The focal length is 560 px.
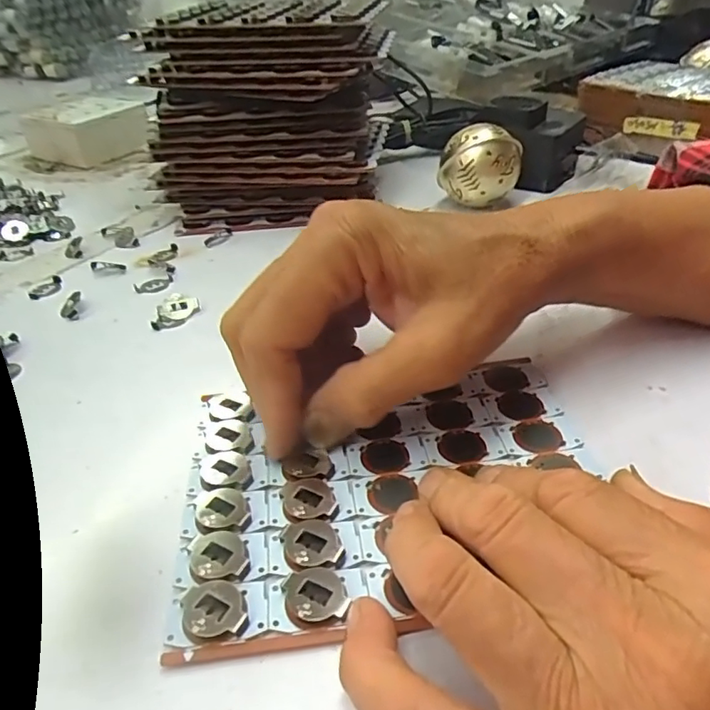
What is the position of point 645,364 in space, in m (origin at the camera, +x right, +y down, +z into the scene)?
(0.134, 0.004, 0.257)

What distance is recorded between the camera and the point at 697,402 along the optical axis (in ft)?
0.77

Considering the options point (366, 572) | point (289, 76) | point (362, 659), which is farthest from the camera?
point (289, 76)

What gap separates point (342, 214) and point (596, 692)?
0.14 metres

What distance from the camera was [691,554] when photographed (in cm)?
12.1

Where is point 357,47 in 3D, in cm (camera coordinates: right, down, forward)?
(0.2, -19.3, 35.0)

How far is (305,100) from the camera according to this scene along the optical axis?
35.8cm

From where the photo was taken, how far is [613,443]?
0.21 m

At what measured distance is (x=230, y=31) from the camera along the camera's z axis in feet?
1.16

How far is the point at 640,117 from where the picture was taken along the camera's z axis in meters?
0.47

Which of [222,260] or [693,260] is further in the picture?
[222,260]

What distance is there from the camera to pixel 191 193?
0.40 metres

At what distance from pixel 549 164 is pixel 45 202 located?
1.298 feet

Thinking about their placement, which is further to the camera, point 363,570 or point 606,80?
point 606,80

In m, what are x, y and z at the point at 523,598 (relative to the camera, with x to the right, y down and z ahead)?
(0.039, 0.056, 0.129)

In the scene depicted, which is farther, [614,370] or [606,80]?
[606,80]

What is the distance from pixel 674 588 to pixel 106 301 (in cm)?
30.6

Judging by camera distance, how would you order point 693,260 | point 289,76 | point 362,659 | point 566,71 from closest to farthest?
point 362,659, point 693,260, point 289,76, point 566,71

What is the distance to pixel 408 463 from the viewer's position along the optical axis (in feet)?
0.69

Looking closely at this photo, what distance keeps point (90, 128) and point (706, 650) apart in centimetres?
57.6

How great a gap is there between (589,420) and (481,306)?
7.6 cm

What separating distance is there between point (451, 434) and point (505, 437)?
0.02 metres

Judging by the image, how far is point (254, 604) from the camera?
0.17m
